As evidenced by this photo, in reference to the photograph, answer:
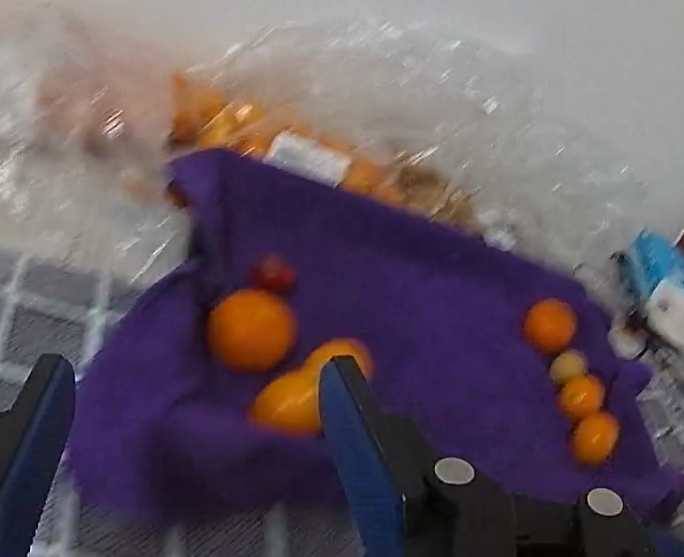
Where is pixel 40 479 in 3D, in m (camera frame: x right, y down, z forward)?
(-0.048, 0.035, 0.076)

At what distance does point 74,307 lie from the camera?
0.232 meters

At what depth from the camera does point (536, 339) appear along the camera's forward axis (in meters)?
0.381

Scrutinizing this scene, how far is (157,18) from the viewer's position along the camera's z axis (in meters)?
0.393

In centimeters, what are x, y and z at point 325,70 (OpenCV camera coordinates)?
(-0.8, -16.1, 40.3)

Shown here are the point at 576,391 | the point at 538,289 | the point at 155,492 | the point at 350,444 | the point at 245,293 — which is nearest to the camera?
the point at 350,444

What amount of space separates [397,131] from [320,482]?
318mm

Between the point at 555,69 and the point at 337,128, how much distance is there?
25.6 cm

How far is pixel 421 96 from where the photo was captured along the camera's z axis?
0.446 m

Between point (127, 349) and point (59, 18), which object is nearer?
point (127, 349)

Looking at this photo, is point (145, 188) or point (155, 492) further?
point (145, 188)

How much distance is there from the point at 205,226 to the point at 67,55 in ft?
0.464

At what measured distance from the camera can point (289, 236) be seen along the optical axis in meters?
0.346

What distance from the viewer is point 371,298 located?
342 millimetres

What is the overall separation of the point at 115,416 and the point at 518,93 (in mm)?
453

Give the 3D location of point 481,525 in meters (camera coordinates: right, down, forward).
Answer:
(0.022, 0.036, 0.072)

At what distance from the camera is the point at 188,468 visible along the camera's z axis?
0.580 feet

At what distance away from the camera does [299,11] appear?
41.7 centimetres

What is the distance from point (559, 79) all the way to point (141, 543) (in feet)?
1.763

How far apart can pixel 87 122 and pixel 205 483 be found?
211 millimetres

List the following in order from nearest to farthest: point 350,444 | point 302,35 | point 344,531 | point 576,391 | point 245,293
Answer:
point 350,444
point 344,531
point 245,293
point 576,391
point 302,35

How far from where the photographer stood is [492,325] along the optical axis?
1.259 ft
